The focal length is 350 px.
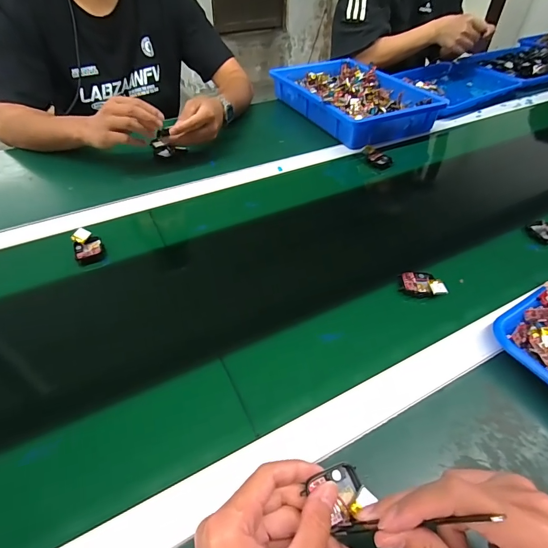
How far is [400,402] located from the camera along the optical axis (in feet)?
1.32

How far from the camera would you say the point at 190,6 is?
81.4cm

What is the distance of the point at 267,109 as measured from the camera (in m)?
0.86

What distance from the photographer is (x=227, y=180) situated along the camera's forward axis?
0.61 meters

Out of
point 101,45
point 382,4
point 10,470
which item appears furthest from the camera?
point 382,4

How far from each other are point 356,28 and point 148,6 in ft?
1.79

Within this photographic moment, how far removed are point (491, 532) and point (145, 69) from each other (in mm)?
978

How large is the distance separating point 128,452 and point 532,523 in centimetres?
33.2

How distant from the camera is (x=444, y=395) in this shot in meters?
0.35

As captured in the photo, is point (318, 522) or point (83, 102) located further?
point (83, 102)

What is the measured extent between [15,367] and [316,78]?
2.960ft

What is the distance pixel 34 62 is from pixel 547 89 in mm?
1247

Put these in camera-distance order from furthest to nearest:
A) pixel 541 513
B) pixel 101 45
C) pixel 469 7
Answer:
pixel 469 7 → pixel 101 45 → pixel 541 513

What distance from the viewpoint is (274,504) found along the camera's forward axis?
0.26 m

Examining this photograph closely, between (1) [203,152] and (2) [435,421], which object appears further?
(1) [203,152]

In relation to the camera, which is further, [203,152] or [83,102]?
[83,102]

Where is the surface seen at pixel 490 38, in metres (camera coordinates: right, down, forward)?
(1.094, -1.191, 1.780)

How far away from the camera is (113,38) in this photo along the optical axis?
30.33 inches

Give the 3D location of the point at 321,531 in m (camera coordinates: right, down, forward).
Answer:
(0.031, 0.169, 0.231)

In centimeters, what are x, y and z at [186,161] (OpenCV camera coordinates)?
(-16.9, -21.8, 68.0)

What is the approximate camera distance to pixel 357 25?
967mm

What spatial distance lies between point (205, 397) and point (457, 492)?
0.24 meters

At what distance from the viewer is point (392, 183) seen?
54.11 inches
